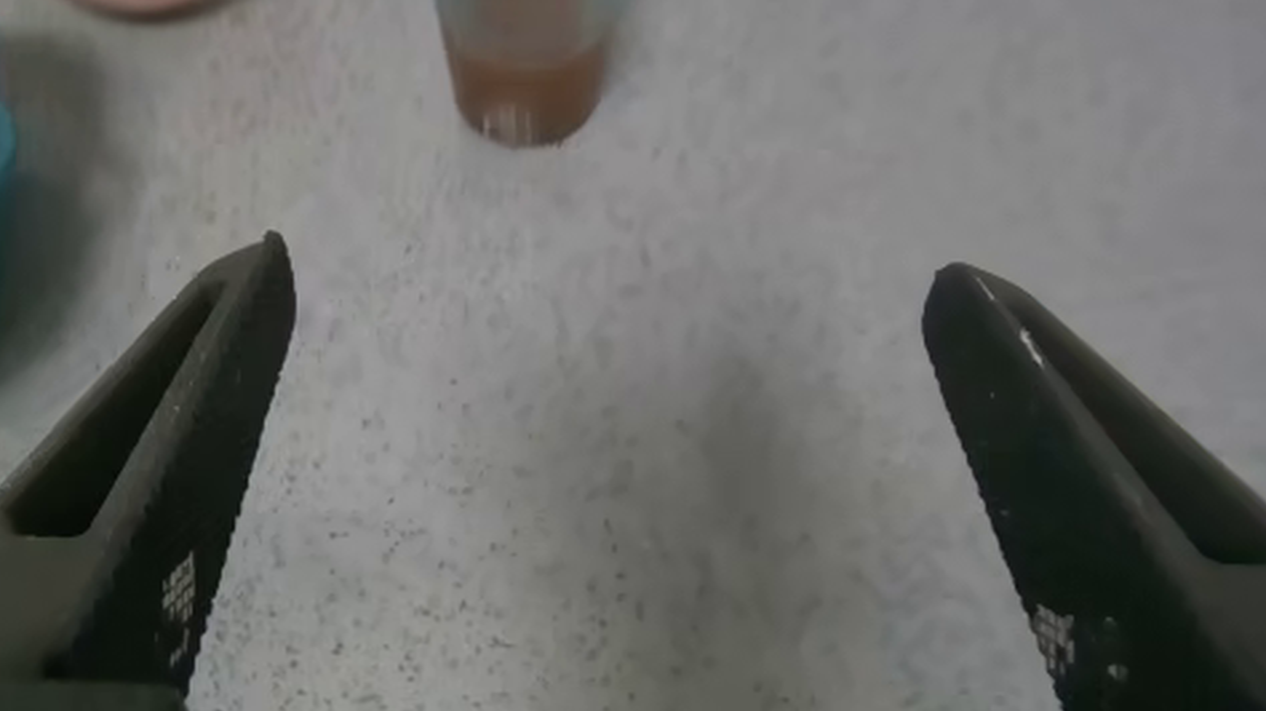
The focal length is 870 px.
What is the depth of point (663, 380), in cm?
36.6
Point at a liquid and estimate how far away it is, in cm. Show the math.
Pixel: (524, 68)
Endpoints: (447, 45), (604, 45)
Apparent size = 604 − 447 = 157 px
Actual size ≈ 6.7 cm
Depth = focal length × actual size / apparent size = 870 × 6.7 / 157 = 37.1 cm
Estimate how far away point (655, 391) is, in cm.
36.3
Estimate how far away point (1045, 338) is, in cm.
10.0
